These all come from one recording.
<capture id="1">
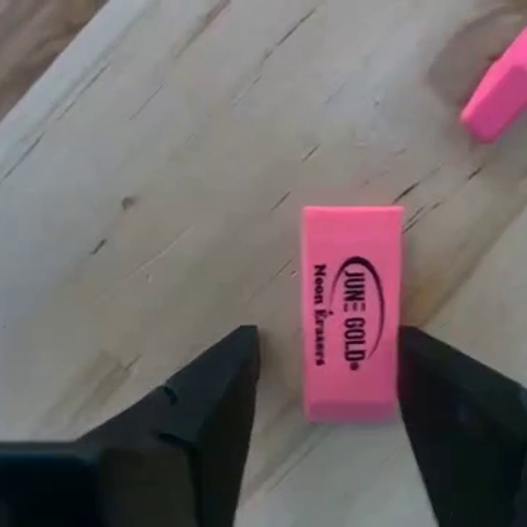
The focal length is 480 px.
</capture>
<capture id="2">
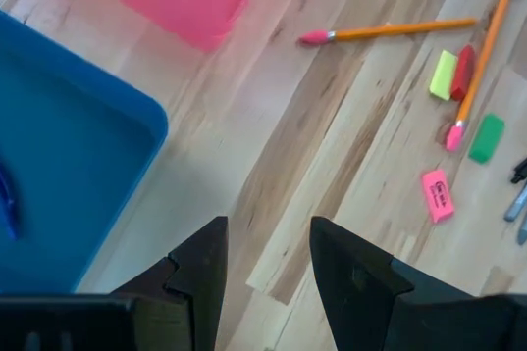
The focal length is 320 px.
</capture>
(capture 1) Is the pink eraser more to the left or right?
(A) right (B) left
A
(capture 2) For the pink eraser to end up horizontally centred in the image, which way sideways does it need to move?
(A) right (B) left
B
